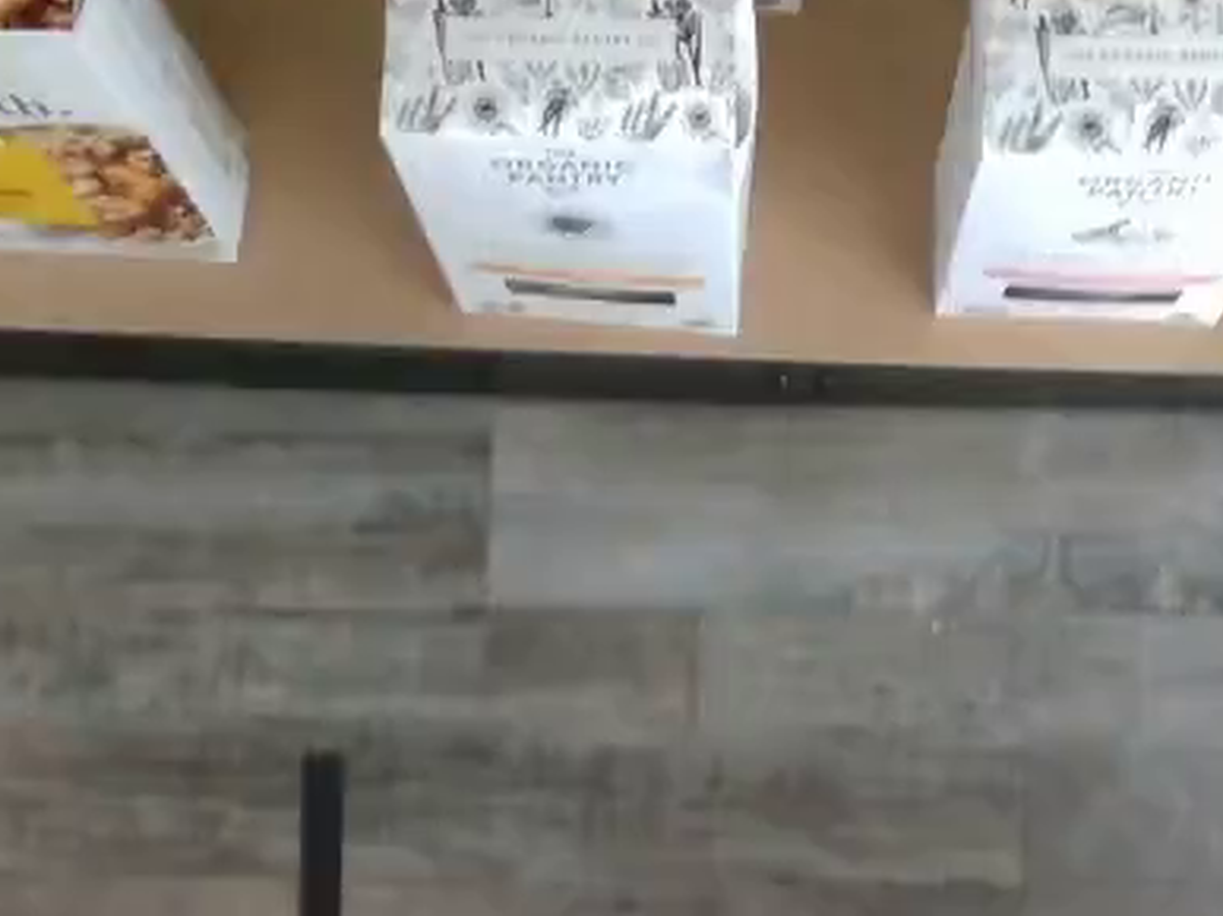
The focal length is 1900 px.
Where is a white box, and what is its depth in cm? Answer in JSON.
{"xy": [567, 112], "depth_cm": 63.4}
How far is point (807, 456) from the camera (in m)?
0.883
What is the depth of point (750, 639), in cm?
87.1
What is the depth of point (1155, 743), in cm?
86.0
